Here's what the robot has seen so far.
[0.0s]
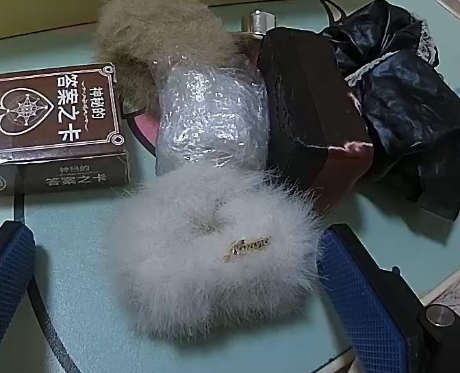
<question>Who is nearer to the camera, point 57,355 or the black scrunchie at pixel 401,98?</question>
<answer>point 57,355</answer>
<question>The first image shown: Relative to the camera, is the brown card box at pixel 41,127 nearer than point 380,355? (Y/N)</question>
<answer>N</answer>
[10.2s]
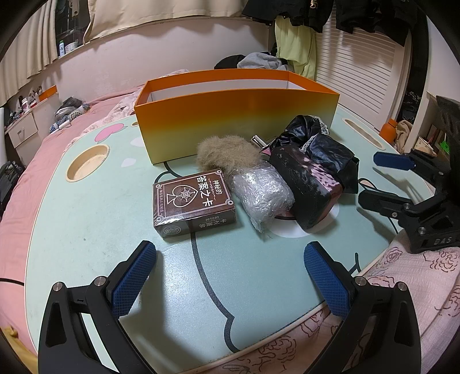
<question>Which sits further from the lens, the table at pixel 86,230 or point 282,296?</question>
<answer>the table at pixel 86,230</answer>
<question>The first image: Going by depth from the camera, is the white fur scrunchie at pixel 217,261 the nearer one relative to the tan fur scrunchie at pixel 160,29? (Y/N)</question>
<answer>Y</answer>
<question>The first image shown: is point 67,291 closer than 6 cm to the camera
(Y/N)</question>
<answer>N</answer>
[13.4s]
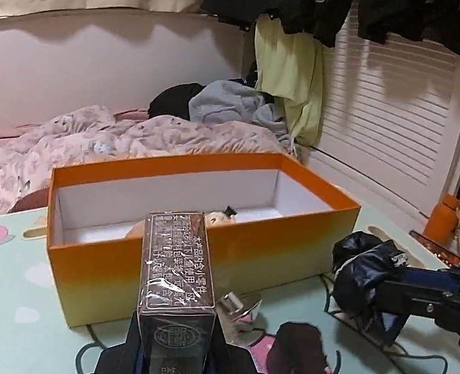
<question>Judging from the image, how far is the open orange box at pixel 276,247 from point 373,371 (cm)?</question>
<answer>11.6 cm</answer>
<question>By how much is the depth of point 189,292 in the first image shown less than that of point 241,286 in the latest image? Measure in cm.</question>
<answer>12.5 cm</answer>
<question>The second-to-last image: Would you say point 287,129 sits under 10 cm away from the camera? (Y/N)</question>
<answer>N</answer>
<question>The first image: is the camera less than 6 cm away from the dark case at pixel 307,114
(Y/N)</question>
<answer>N</answer>
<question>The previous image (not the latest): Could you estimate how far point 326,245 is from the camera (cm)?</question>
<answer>11.5 cm</answer>
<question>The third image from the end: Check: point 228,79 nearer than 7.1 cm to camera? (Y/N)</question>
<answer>N</answer>
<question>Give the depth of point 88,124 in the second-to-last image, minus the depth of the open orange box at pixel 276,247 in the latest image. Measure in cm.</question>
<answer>50.1 cm</answer>
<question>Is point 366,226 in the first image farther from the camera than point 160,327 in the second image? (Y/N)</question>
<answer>Y</answer>
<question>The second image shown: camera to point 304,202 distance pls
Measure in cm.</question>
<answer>10.9 cm</answer>
